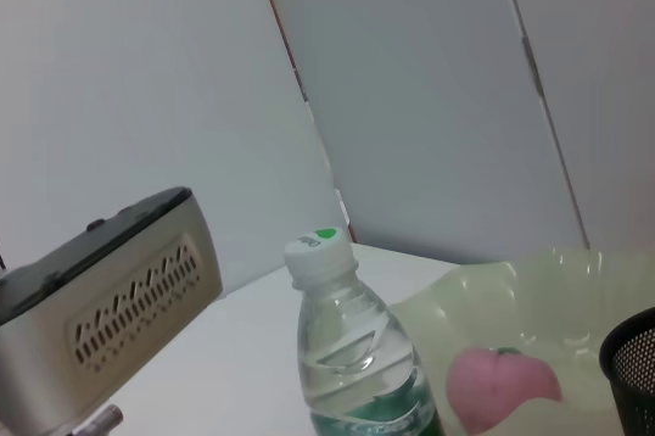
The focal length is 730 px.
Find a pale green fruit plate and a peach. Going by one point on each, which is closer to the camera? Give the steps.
Pale green fruit plate: at (558, 296), depth ≈ 54.0 cm
Peach: at (499, 379), depth ≈ 43.4 cm
Depths: 43.4 < 54.0
Closer: peach
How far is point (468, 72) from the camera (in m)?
0.639
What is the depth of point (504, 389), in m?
0.429
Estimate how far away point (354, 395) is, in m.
0.342
